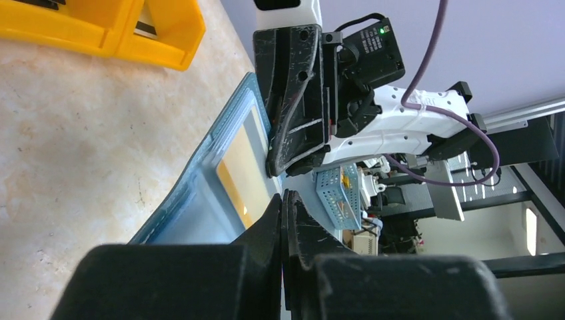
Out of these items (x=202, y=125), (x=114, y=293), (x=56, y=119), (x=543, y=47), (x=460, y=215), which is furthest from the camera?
(x=460, y=215)

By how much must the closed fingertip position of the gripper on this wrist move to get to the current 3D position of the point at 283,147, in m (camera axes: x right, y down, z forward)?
(-0.003, -0.028, 0.064)

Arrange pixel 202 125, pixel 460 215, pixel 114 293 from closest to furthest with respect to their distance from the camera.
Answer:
pixel 114 293, pixel 202 125, pixel 460 215

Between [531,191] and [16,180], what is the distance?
5.21 m

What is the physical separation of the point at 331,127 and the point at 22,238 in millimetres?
262

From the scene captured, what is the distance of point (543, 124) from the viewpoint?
819mm

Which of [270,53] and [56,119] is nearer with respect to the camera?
[270,53]

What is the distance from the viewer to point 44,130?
0.819 ft

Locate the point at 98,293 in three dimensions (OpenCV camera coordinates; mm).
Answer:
(-20, 14, 31)

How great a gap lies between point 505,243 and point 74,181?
4952 millimetres

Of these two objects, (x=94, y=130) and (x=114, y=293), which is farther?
(x=94, y=130)

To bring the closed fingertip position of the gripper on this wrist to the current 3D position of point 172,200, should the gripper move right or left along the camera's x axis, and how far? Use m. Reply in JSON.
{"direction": "left", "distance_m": 0.048}

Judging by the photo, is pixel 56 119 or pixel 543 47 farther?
pixel 543 47

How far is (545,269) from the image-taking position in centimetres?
347.0

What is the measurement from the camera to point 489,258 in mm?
3888

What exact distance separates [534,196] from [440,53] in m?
4.54

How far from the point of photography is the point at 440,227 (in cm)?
419.0

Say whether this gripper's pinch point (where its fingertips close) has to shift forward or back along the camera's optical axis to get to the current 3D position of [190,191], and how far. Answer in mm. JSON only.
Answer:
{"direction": "back", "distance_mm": 20}

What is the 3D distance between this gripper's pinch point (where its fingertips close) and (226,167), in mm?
36

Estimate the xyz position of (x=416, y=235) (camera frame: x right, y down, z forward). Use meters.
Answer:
(1.917, 1.114, 4.261)

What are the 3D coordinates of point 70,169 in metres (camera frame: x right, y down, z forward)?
(-0.199, 0.009, 0.261)

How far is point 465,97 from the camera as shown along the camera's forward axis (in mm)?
459

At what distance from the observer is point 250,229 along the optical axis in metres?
0.10

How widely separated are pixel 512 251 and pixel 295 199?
4953 mm

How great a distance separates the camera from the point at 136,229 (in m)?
0.31

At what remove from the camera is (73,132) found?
0.27 m

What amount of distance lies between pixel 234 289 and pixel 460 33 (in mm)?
774
